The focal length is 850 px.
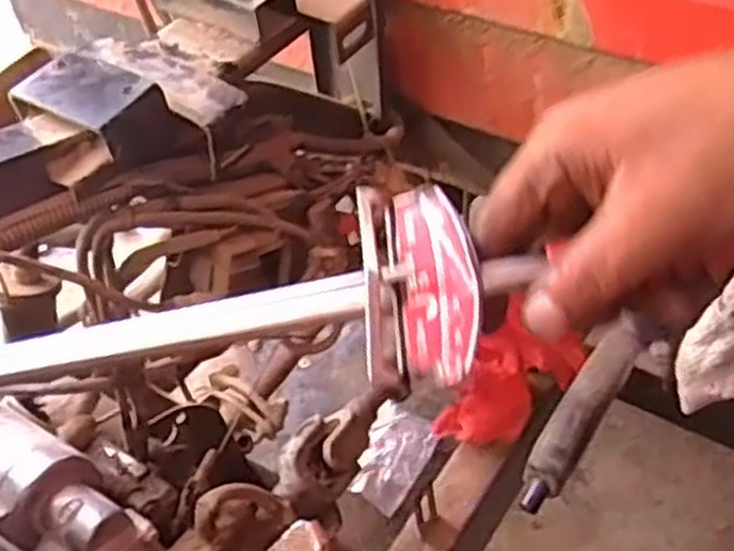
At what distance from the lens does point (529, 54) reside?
2.146 feet

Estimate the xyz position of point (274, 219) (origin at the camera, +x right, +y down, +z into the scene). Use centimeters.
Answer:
(-6.3, -3.8, 58.3)

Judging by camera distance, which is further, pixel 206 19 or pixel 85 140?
pixel 206 19

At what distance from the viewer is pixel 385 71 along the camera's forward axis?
74.7 centimetres

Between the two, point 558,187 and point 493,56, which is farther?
point 493,56

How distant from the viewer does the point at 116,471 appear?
62.0 centimetres

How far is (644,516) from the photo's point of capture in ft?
3.606

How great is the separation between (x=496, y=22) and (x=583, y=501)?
2.297 ft

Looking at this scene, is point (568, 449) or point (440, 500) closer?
point (568, 449)

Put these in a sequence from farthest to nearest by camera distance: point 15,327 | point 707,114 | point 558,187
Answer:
point 15,327
point 558,187
point 707,114

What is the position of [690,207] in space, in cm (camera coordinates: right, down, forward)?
(10.7, -2.2, 28.0)

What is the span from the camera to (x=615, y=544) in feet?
3.524

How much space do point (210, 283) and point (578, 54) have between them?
322 mm

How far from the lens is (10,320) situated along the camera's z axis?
57.5 cm

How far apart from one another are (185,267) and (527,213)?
0.307 m

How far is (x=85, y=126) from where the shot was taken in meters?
0.506

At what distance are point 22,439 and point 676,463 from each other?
2.914ft

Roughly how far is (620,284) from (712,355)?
0.224 metres

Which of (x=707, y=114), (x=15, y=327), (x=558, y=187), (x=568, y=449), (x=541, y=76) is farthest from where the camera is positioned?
(x=541, y=76)

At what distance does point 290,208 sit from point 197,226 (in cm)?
7.4

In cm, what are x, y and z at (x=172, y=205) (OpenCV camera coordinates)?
(-12.5, -4.5, 54.9)

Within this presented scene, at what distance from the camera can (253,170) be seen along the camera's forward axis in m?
0.596

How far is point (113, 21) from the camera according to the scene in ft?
3.363
